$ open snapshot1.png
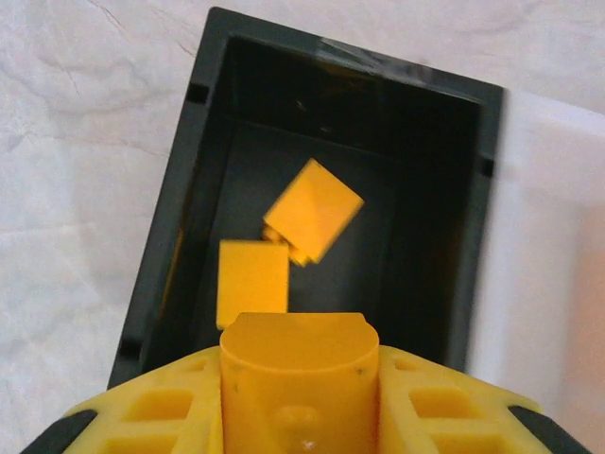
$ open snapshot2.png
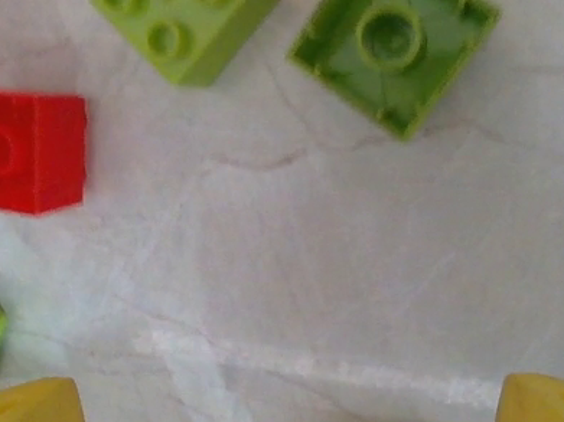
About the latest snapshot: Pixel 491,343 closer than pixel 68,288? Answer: Yep.
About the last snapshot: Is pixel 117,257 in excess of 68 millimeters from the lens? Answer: Yep.
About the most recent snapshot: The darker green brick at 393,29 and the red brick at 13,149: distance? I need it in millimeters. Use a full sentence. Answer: A string stretched from the darker green brick at 393,29 to the red brick at 13,149 would measure 99 millimeters.
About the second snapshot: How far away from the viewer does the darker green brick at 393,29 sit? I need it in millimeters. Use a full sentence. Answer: Relative to the camera, the darker green brick at 393,29 sits at a depth of 120 millimeters.
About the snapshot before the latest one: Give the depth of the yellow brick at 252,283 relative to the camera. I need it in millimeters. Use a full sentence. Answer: Along the camera's viewing axis, the yellow brick at 252,283 is 168 millimeters out.
